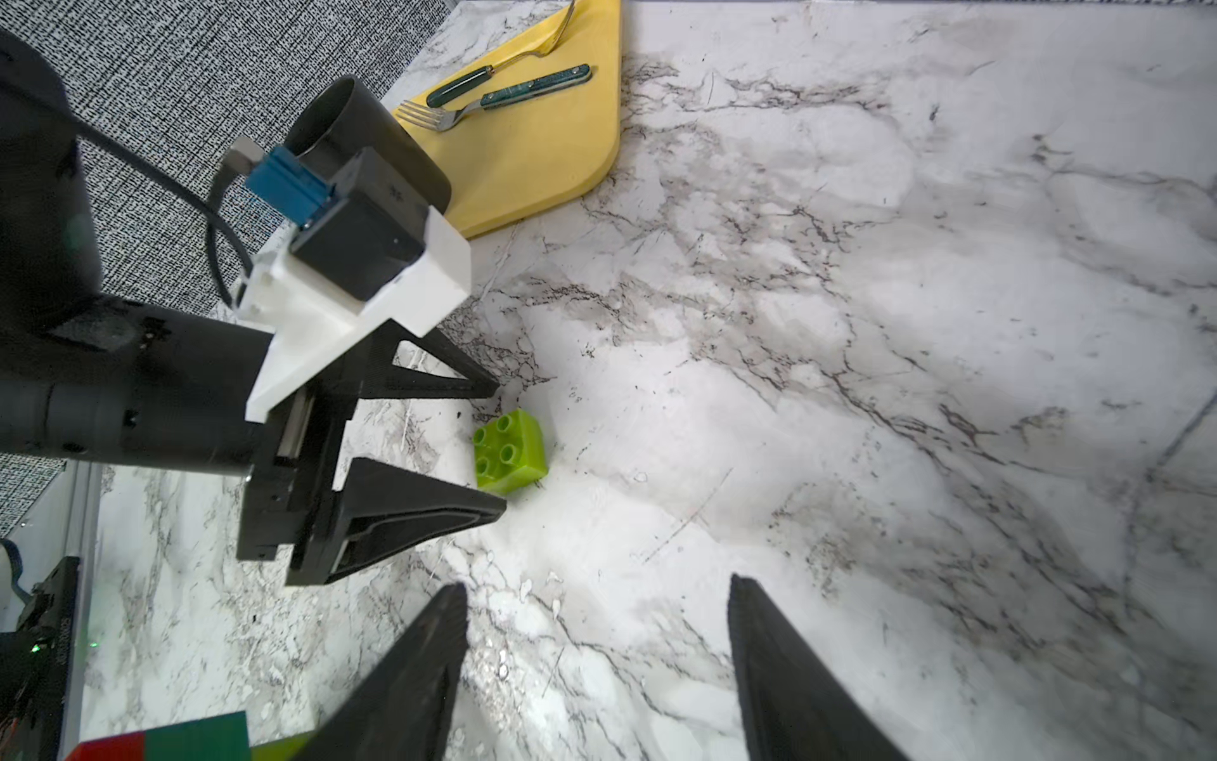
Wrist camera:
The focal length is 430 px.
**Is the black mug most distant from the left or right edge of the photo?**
right

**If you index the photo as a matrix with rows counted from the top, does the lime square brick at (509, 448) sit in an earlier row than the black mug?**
no

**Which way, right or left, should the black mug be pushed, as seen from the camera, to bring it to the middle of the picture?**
right

